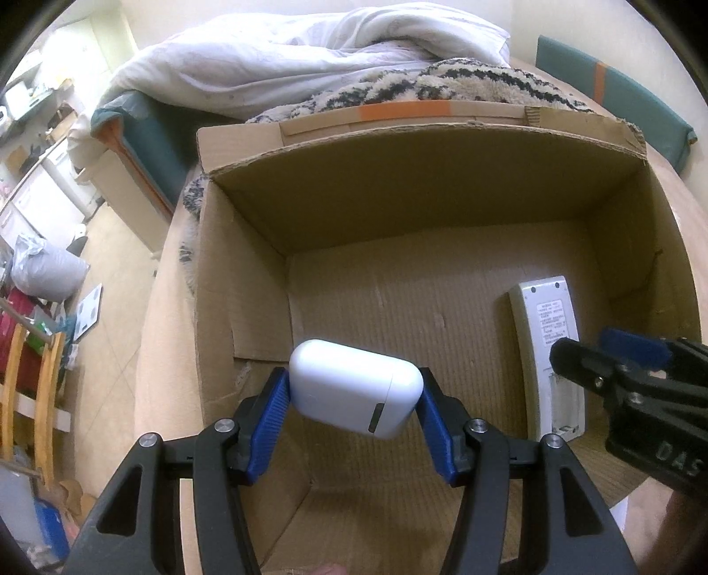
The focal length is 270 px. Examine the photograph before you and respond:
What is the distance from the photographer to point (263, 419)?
0.269 feet

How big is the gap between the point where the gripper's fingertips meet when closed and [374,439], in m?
0.068

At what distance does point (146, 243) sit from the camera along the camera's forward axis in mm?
734

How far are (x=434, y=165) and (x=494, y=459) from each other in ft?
0.407

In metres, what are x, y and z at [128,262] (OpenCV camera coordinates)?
(-1.104, -0.187, 1.017)

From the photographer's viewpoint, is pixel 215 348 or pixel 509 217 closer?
pixel 215 348

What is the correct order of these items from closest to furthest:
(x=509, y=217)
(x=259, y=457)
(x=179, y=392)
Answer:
(x=259, y=457) → (x=509, y=217) → (x=179, y=392)

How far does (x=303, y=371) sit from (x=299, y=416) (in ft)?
0.296

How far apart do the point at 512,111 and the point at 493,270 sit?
214mm

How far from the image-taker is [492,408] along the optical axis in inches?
6.24

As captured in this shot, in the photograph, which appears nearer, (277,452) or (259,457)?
(259,457)

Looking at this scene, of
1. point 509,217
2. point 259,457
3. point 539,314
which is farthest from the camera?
point 509,217

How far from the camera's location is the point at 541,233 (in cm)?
17.9

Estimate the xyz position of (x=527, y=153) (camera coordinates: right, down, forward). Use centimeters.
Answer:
(9.0, -7.5, 10.4)

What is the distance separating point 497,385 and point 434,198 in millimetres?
129

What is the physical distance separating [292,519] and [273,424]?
3.17 inches

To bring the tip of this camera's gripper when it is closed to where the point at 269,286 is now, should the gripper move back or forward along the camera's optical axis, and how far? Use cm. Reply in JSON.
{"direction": "forward", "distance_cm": 2.8}

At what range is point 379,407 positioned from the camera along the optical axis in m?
0.097

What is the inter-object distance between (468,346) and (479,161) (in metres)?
0.117

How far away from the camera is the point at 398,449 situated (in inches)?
6.26

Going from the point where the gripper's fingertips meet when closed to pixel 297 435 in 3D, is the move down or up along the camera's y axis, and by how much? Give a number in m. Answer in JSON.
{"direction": "down", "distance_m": 0.052}

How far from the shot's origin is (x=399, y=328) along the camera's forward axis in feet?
0.589

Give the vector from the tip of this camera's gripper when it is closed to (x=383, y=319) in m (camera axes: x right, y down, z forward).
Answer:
(0.022, -0.022, 0.052)

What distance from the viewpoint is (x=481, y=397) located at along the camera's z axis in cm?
16.2

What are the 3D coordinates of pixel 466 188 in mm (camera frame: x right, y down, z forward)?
(66, -64, 138)

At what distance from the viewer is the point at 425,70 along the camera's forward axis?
28.1 cm

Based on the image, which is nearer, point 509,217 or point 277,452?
point 277,452
